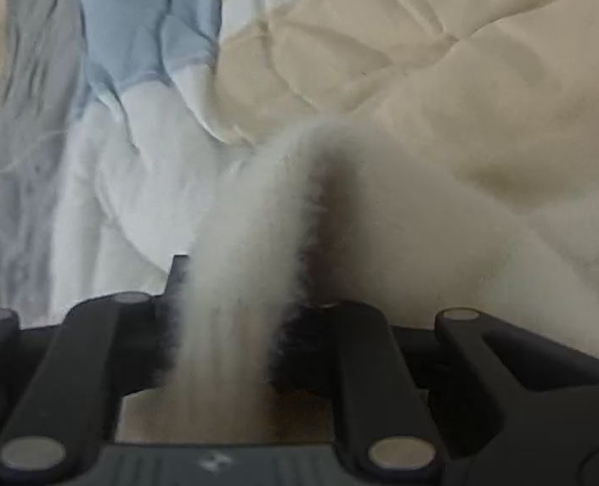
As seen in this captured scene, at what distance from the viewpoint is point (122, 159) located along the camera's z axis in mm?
288

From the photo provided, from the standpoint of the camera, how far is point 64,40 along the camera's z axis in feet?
1.359

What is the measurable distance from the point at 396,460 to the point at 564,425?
0.065 ft

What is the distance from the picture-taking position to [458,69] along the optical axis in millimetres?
178

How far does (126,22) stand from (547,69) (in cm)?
27.2

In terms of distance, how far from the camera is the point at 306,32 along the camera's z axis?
0.777ft

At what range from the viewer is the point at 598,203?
13.5 cm

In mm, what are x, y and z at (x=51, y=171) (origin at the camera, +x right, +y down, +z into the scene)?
(-147, -40, 355)

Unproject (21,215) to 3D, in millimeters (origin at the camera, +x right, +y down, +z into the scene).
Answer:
(-171, -13, 367)

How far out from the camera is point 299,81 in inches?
8.79

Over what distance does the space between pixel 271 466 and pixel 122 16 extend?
1.154 ft

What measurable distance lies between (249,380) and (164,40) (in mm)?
256

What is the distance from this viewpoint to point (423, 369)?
3.60 inches

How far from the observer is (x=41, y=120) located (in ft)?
1.292

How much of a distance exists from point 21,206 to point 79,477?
1.161 feet

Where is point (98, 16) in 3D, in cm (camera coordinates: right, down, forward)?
(-12.9, -14.5, 37.7)

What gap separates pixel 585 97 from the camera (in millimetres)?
147
